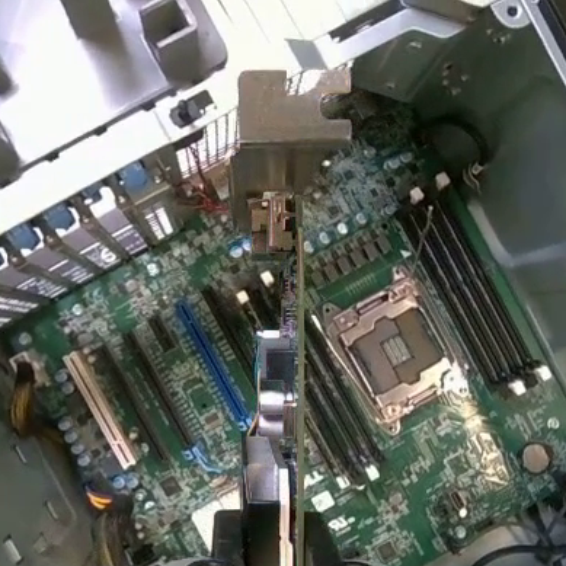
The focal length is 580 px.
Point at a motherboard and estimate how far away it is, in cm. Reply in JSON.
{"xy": [443, 429], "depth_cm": 39.8}
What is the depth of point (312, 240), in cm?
39.3
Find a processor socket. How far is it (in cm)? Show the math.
Location: (384, 339)
Edges: (365, 299), (418, 406)
Size in pixels = √((418 - 365)² + (406 - 299)²) = 119 px
True size ≈ 8.2 cm
Depth = focal length · true size / size in pixels = 580 · 8.2 / 119 = 40.0 cm
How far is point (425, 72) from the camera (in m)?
0.305
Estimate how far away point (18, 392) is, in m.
0.326
